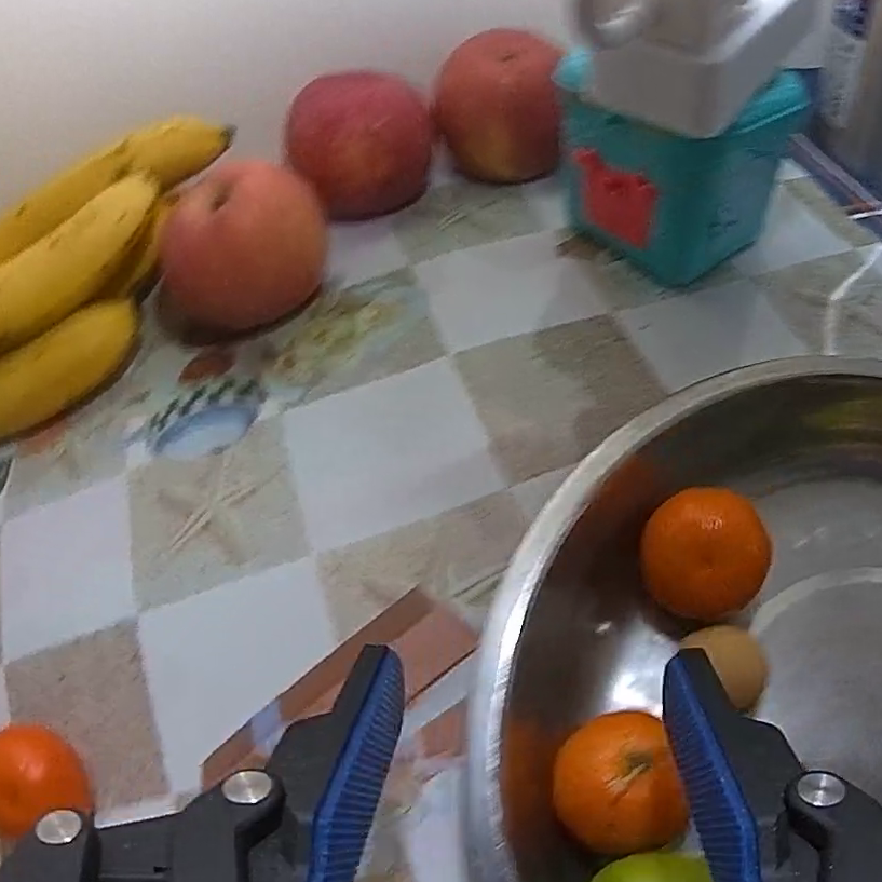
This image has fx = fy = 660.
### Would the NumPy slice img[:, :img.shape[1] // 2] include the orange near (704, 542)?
No

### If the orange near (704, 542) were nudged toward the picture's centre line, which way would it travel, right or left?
Left

